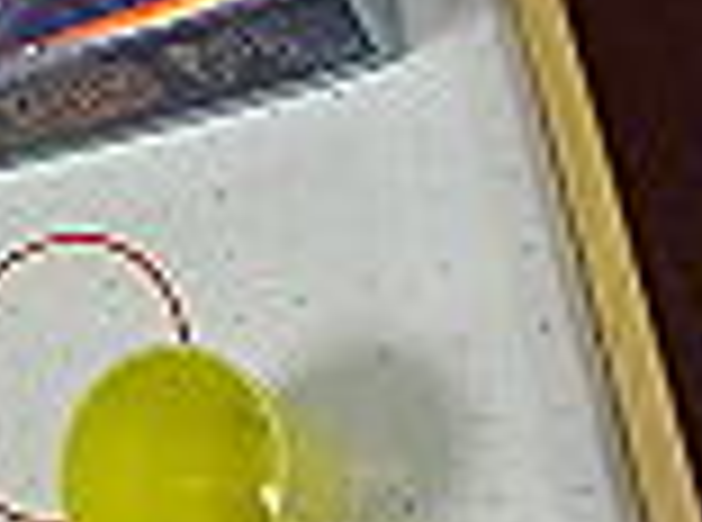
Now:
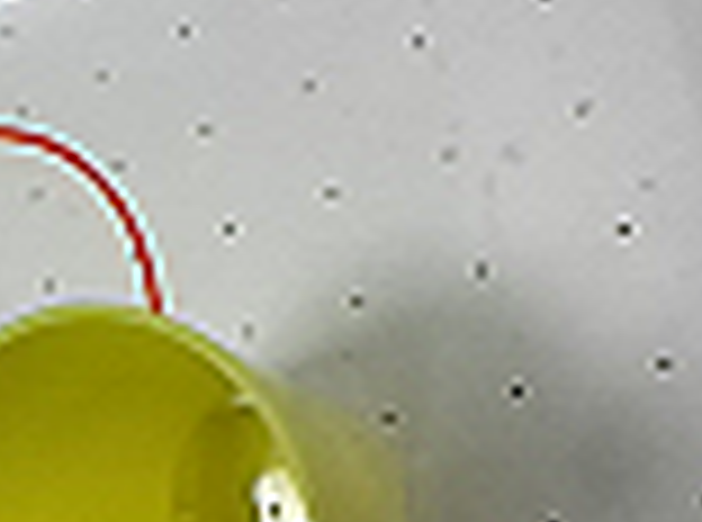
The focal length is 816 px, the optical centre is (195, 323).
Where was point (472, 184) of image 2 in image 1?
[383, 307]
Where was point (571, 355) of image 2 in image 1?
[429, 412]
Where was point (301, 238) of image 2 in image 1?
[282, 329]
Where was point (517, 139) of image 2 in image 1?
[410, 283]
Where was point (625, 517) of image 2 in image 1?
[449, 506]
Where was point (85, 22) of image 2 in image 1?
[156, 176]
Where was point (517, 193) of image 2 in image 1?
[407, 315]
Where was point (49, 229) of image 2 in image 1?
[124, 306]
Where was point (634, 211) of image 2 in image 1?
[468, 333]
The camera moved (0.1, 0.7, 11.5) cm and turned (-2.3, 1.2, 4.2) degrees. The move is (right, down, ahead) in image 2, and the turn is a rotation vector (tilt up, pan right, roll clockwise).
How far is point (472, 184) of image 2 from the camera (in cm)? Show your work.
In image 1: (383, 307)
Lens distortion: small
With the camera's turn undone = (383, 307) rotated by (2.3, -1.2, -4.2) degrees = (363, 261)
Shift in x = 363 - 472 = -109 px
Pixels from centre = 363 - 195 = 168 px
Depth = (focal length * move right - pixels from centre * move ahead) / shift = (816 * 0.1 - 168 * 11.5) / (-109) = (81.6 - 1932) / (-109) = -1850.4 / (-109) = 17.0 cm
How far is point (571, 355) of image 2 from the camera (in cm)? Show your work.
In image 1: (429, 412)
Lens distortion: small
With the camera's turn undone = (429, 412) rotated by (2.3, -1.2, -4.2) degrees = (415, 362)
Shift in x = 415 - 571 = -156 px
Pixels from centre = 415 - 195 = 220 px
Depth = (focal length * move right - pixels from centre * move ahead) / shift = (816 * 0.1 - 220 * 11.5) / (-156) = (81.6 - 2530) / (-156) = -2448.4 / (-156) = 15.7 cm
